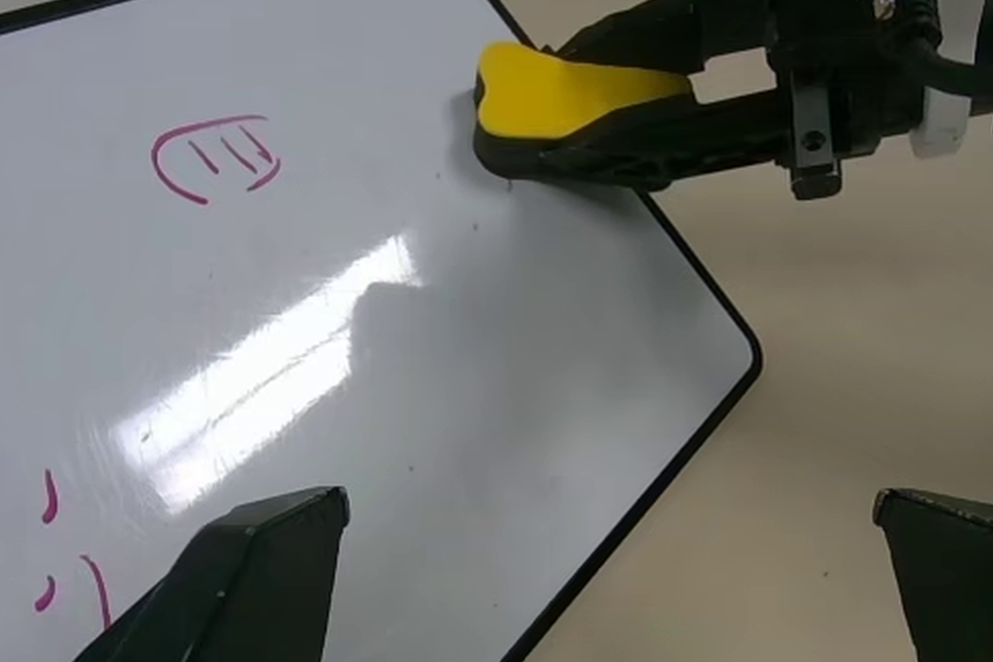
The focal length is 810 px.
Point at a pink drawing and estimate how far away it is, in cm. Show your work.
Location: (207, 137)
Opposite edges: (157, 175), (265, 144)
Size in the image = sqrt((265 - 157)^2 + (175 - 144)^2) = 112 px
Actual size ≈ 3.0 cm
Distance from the camera = focal length * actual size / size in the image = 810 * 3.0 / 112 = 21.7 cm
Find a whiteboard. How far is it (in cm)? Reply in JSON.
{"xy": [219, 270], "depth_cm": 19.6}
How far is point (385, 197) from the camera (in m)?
0.23
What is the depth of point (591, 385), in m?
0.25
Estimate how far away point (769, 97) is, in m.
0.21
